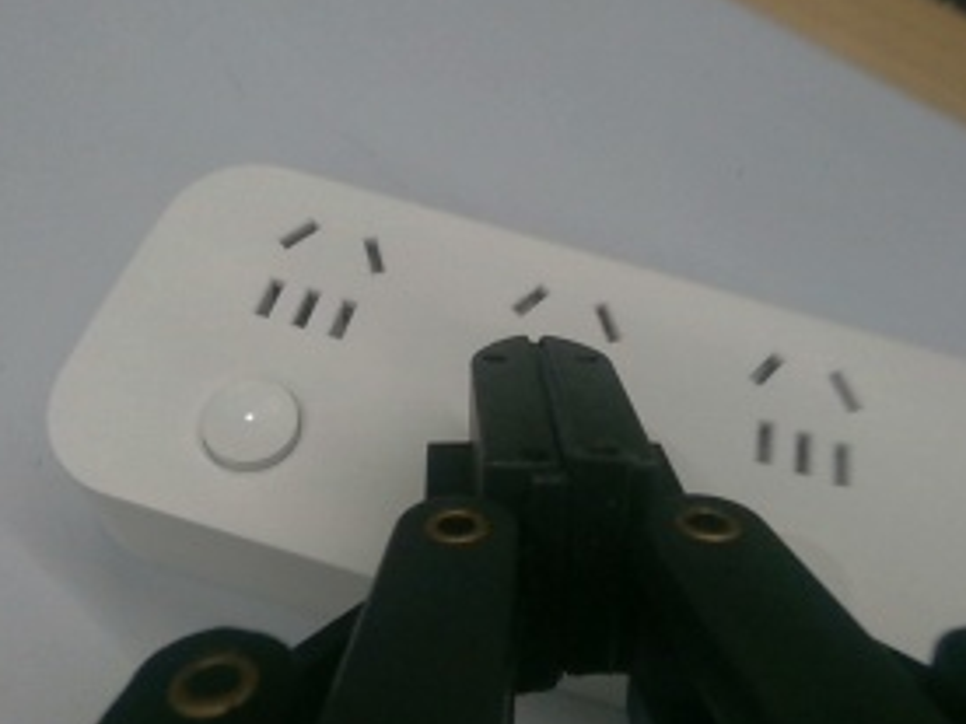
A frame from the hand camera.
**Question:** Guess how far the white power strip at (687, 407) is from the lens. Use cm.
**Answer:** ~12.3 centimetres.

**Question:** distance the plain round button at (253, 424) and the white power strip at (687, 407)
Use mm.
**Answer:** ~68 millimetres.

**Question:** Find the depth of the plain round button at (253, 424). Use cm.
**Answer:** ~11.1 centimetres.

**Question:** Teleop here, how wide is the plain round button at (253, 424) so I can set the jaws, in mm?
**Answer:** ~14 millimetres.

